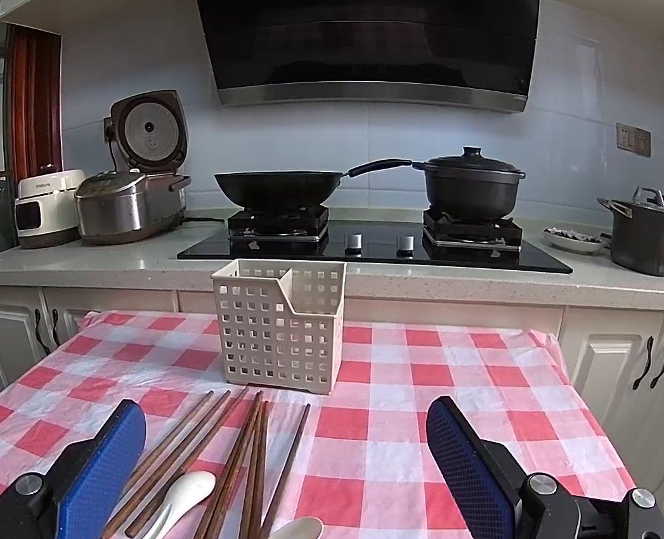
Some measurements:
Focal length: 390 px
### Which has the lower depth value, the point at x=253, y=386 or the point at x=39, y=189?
the point at x=253, y=386

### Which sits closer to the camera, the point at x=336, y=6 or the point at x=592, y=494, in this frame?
the point at x=592, y=494

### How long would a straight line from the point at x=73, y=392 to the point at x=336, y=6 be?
about 39.8 inches

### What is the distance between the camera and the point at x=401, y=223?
about 43.3 inches

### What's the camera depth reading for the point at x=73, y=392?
about 16.7 inches

